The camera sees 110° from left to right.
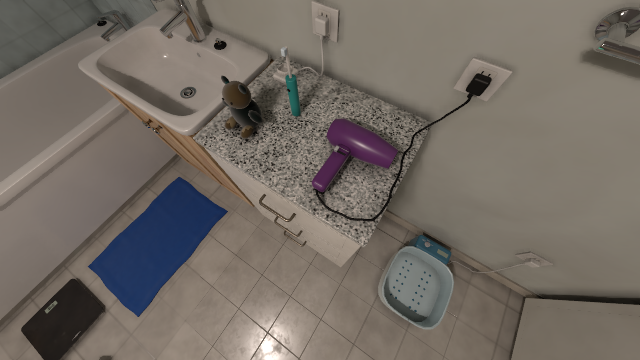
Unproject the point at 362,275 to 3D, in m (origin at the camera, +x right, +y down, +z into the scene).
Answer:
(0.242, 0.544, 1.281)

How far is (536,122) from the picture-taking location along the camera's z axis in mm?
522

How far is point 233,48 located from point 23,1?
131.9cm

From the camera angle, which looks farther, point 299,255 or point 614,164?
point 299,255

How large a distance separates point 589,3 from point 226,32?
100.9 cm

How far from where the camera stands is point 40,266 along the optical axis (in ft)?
3.935

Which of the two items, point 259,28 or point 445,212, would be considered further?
point 445,212

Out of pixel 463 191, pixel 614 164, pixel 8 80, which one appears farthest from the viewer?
pixel 8 80

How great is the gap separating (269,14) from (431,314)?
58.10 inches

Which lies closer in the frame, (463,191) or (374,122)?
(374,122)

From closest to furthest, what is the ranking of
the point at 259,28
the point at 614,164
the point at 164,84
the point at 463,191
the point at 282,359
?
1. the point at 614,164
2. the point at 259,28
3. the point at 463,191
4. the point at 164,84
5. the point at 282,359

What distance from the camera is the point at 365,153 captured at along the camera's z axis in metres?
0.553

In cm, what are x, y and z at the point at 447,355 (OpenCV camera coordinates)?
(63.5, 87.4, 111.9)

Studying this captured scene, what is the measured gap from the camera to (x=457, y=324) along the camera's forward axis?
1.173 meters

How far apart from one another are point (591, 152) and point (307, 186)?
654 millimetres

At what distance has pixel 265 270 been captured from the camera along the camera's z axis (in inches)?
51.21

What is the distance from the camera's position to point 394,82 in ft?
2.126

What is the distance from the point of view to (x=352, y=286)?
4.126 ft

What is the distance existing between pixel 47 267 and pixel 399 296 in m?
1.922

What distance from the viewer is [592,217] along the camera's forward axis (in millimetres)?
633

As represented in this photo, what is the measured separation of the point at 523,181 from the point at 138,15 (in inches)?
73.03

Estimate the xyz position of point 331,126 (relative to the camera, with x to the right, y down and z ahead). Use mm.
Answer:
(30, -138, 578)

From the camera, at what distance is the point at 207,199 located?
1483mm
